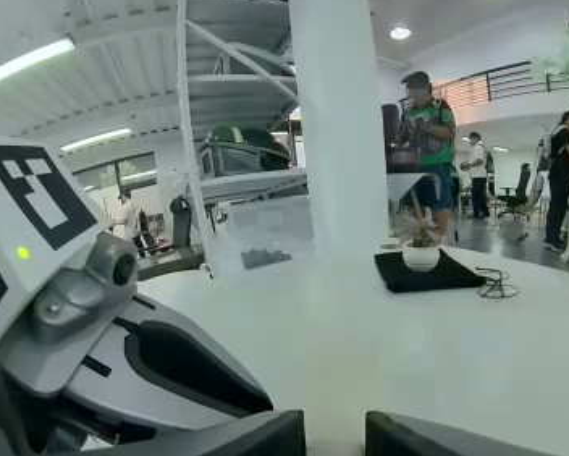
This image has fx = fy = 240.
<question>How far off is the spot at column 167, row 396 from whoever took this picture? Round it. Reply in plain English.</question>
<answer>Roughly 4 inches from the viewpoint.</answer>
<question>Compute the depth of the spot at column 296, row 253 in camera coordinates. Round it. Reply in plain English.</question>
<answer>47 inches, roughly.</answer>
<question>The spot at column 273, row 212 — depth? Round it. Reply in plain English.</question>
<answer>About 45 inches.</answer>
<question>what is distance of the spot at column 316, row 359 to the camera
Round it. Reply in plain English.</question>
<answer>8 inches or so.</answer>
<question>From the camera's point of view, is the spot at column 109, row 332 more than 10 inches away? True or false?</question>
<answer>false</answer>
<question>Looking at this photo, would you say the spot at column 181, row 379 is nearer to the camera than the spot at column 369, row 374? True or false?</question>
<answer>true</answer>
